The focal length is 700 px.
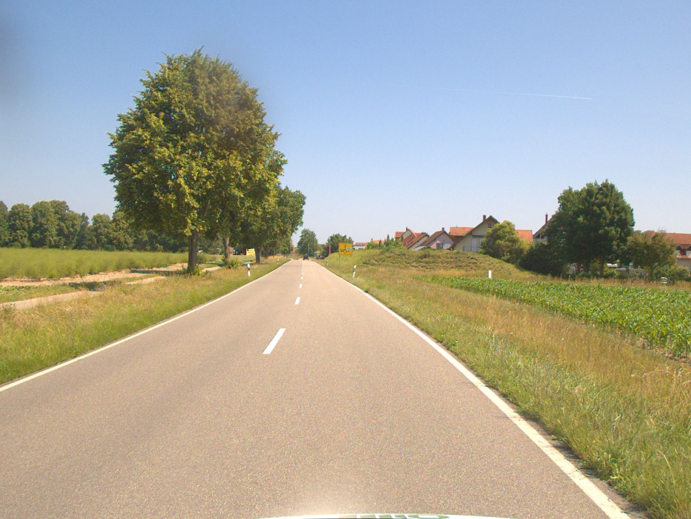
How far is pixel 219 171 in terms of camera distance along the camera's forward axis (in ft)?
120

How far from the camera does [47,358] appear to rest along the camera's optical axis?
1045 cm

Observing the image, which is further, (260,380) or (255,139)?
(255,139)

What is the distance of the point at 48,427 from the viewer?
255 inches

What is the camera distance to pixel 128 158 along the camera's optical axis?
36566 mm

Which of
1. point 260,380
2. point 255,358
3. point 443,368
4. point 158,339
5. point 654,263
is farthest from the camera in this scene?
point 654,263

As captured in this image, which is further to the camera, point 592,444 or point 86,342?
point 86,342

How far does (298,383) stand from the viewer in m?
8.60

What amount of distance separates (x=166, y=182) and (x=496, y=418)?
31.5 m

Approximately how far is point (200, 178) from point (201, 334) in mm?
21817

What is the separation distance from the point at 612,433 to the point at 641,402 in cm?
208

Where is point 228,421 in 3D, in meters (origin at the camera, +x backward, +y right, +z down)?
(-6.66, -1.11, 1.46)

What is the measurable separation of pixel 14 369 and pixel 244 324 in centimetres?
716

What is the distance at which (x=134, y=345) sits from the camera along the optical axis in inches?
490

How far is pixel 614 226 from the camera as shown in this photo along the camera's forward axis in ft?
249

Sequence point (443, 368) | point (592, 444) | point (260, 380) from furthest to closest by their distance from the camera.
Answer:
point (443, 368), point (260, 380), point (592, 444)

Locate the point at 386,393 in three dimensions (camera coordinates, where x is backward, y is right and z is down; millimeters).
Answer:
(-7855, 460, 1434)

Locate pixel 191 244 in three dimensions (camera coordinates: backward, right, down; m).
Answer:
(-38.95, -8.58, -0.81)

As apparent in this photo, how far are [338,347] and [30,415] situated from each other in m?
5.83

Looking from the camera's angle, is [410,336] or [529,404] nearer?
[529,404]

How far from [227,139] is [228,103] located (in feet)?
6.83

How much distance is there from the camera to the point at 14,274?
1715 inches

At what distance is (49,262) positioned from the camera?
46031 millimetres
